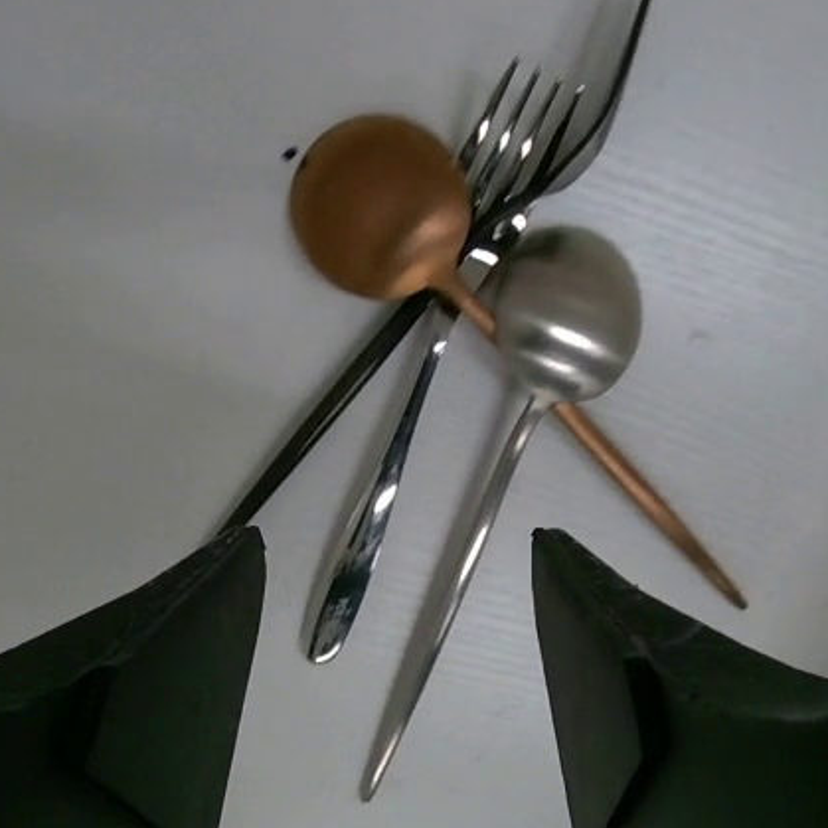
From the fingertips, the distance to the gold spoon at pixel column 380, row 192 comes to 10.8cm.
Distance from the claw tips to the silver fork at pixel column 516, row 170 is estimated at 12.6cm.
